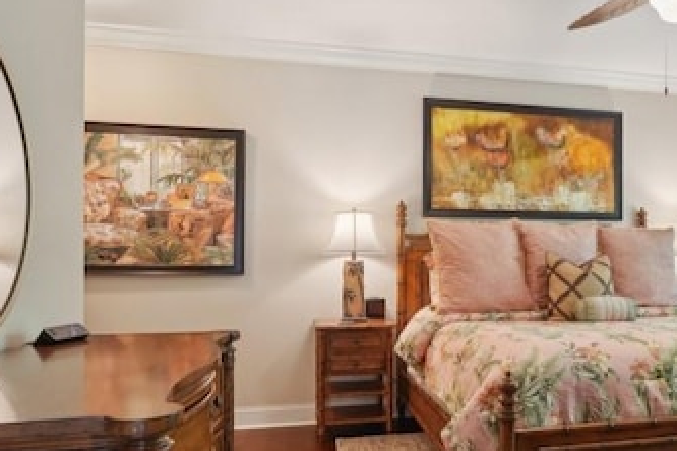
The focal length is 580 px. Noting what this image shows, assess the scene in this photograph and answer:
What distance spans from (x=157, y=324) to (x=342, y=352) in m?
1.24

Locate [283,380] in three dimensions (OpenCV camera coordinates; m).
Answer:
(-0.34, 1.06, 3.99)

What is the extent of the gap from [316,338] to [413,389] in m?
0.71

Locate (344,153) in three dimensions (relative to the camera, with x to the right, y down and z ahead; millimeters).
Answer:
(74, -497, 4127)

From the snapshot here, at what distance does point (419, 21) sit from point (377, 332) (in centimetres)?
194

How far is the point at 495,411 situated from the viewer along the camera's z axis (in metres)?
2.03

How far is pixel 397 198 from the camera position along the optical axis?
4.12m

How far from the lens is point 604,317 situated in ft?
9.71

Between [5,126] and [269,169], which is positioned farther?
[269,169]

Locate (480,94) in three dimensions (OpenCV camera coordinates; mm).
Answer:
(1079, -974, 4232)

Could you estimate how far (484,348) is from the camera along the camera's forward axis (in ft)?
8.03

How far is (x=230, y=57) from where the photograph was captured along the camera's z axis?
4.12m

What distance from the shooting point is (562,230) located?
3598 millimetres

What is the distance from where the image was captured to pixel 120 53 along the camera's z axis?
410cm

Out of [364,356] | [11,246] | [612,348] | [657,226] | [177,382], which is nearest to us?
[177,382]

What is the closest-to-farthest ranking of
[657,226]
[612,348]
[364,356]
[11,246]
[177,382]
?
[177,382] → [11,246] → [612,348] → [364,356] → [657,226]

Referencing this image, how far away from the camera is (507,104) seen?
4213mm

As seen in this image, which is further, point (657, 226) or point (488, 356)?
point (657, 226)

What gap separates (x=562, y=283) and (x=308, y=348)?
1.79 m

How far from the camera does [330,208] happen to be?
4.10 meters

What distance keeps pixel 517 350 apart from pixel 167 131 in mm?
2775

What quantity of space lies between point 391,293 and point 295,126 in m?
1.33

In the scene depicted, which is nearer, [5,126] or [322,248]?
[5,126]
